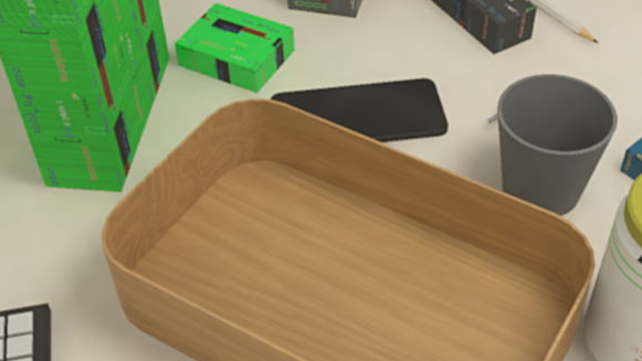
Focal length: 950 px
Tell me the distance from the camera to the box near <75, 36>.
A. 0.656 m B. 1.211 m
-> A
Which sits further from the lens, the bin near <353, 284> or the pencil near <549, 9>?
A. the bin B. the pencil
-> B
What's the distance between the bin near <353, 284> and the box near <75, 36>?
A. 1.202 m B. 0.433 m C. 0.722 m D. 0.260 m
-> D
Under 0.29 m from the camera, pixel <7, 256>?
A. No B. Yes
-> A
How far off is pixel <438, 119> from whoever took this picture?
A. 3.236 m B. 0.806 m C. 1.615 m
-> B
Estimate depth: pixel <589, 101>.
A. 1.754 m B. 0.721 m C. 2.736 m D. 1.125 m
-> B
